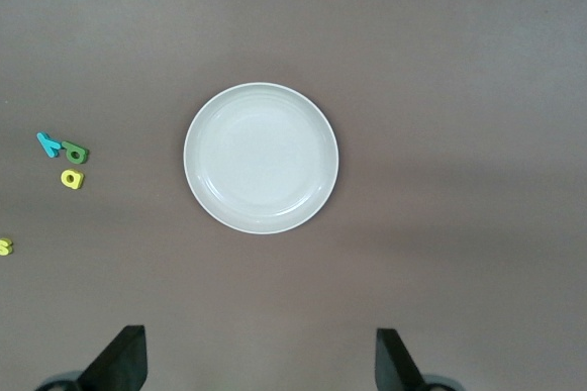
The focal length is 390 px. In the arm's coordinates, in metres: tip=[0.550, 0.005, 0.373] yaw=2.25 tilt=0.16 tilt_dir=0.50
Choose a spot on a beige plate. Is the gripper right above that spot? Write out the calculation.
Beige plate: pixel (260, 158)
Where the gripper would land: (287, 162)
Error right in the image ≈ -0.038 m
Error up in the image ≈ 0.006 m
Image right, in the arm's axes = (cos(yaw), sin(yaw)) = (cos(2.25), sin(2.25)) = (-0.628, 0.778)
Image up, in the arm's axes = (-sin(yaw), cos(yaw)) = (-0.778, -0.628)
Move = error right × image right + error up × image up = -0.038 × (-0.628, 0.778) + 0.006 × (-0.778, -0.628) = (0.019, -0.033) m
Goal = tip + move = (0.550, 0.005) + (0.019, -0.033) = (0.569, -0.028) m
Distance to move = √(0.019² + (-0.033)²) = 0.038 m
Lined up (within 0.02 m)? 0.038 ≥ 0.02, so no
